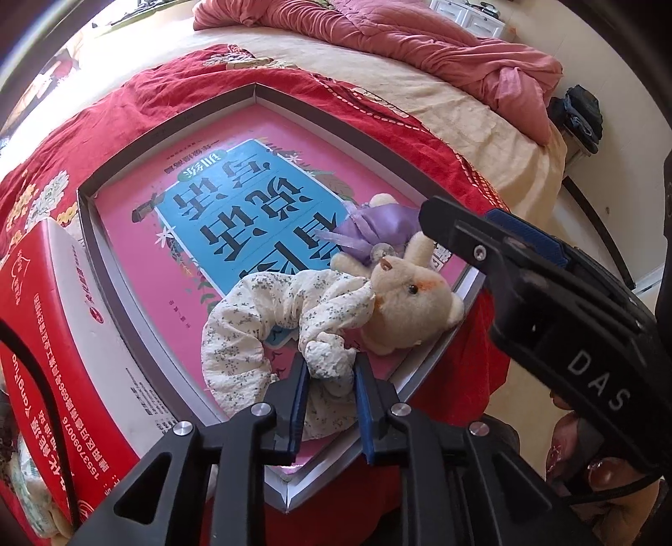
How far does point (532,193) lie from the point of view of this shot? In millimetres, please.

About 264 millimetres.

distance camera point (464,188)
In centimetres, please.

The camera is 21.6 centimetres from point (464,188).

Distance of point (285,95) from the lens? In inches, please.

Depth: 8.0 inches.

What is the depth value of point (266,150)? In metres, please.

Its depth is about 0.203 metres.

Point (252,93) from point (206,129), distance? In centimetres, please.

My estimate is 7.1 centimetres.

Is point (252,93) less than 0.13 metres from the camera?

No

